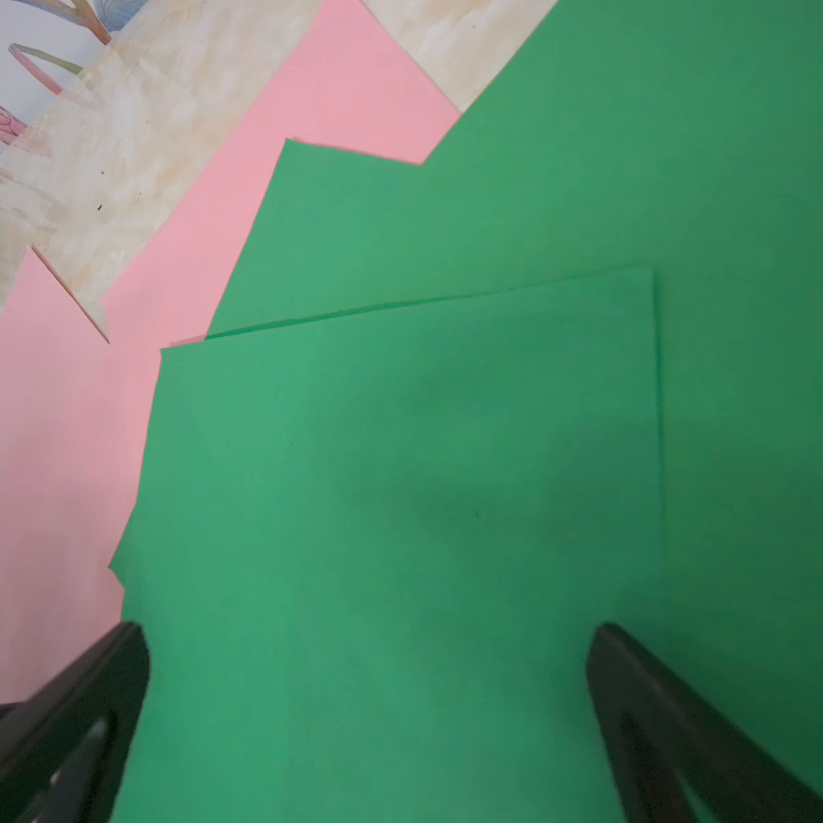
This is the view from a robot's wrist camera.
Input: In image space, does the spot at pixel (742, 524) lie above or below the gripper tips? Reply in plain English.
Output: The spot at pixel (742, 524) appears above the gripper tips in the photo.
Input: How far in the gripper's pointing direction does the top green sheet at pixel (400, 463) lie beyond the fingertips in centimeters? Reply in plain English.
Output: The top green sheet at pixel (400, 463) lies ahead of the gripper tips, along the gripper axis, by 4.6cm.
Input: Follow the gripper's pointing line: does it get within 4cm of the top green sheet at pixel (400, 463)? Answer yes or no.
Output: Yes.
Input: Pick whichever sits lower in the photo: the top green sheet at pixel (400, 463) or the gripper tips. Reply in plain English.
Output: The gripper tips are lower in the photo.
